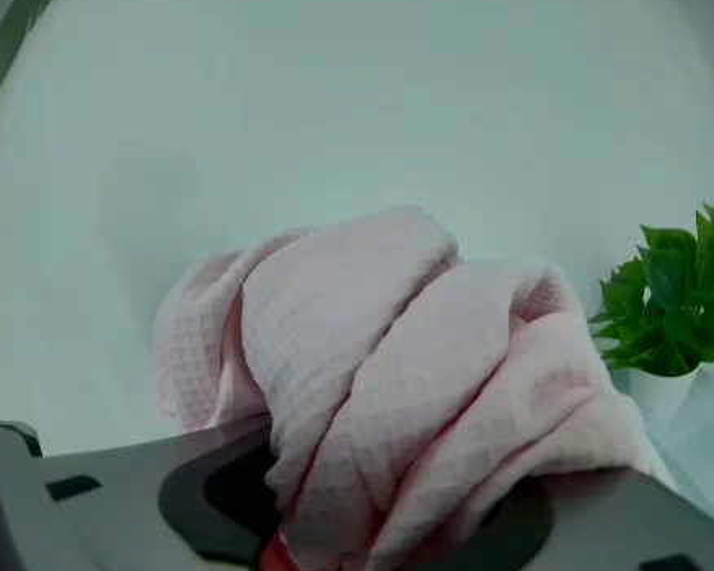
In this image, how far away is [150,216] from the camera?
1.093 feet

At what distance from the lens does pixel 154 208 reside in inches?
12.99

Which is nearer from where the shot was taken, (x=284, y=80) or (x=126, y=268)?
(x=284, y=80)

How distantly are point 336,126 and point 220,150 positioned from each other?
6.84 inches

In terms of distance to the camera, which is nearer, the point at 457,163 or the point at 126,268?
the point at 457,163

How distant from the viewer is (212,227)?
33.0 centimetres

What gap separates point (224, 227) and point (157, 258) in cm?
15.2

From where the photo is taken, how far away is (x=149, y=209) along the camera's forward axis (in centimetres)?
33.1

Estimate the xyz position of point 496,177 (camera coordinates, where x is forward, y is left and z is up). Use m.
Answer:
(0.284, -0.183, 0.143)

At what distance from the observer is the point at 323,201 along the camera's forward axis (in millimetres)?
311

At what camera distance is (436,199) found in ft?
0.98

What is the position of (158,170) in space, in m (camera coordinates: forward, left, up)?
(0.317, 0.326, 0.194)

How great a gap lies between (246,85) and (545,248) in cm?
48.6

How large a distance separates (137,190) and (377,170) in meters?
0.41

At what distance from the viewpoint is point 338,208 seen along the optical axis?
31.1 centimetres

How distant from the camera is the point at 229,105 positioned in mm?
291

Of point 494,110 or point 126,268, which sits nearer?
point 494,110

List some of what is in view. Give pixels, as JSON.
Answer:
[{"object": "green plant", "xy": [690, 281]}, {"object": "white pot", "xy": [659, 393]}, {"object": "pink cloth", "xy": [387, 376]}]
